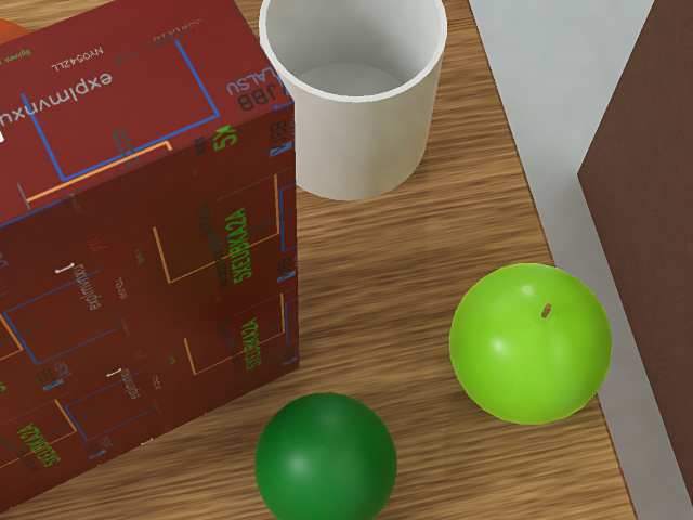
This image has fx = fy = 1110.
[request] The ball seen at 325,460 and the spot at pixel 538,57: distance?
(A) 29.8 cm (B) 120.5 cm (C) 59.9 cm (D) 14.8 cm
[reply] B
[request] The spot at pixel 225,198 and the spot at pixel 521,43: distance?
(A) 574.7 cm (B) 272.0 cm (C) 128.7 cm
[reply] C
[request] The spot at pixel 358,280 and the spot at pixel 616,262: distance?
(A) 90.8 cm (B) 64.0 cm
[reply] A
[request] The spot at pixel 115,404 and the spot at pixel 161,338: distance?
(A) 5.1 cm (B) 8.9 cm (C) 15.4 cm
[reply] A
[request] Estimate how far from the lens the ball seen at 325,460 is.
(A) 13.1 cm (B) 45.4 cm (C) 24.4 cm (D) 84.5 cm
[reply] B
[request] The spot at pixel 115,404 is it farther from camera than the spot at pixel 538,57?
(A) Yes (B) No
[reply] B
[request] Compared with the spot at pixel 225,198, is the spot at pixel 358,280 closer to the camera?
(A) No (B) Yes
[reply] A
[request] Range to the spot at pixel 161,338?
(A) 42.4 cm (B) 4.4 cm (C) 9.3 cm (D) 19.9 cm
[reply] A
